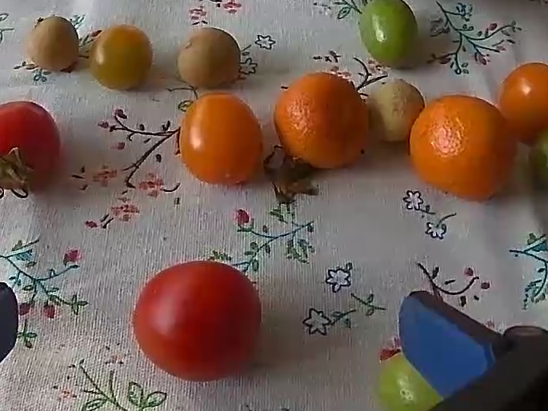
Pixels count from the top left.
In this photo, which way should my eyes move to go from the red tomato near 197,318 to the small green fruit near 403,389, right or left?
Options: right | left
right
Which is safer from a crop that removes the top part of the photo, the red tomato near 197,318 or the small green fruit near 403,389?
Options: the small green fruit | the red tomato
the small green fruit
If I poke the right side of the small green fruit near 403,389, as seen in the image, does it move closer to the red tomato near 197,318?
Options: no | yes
yes
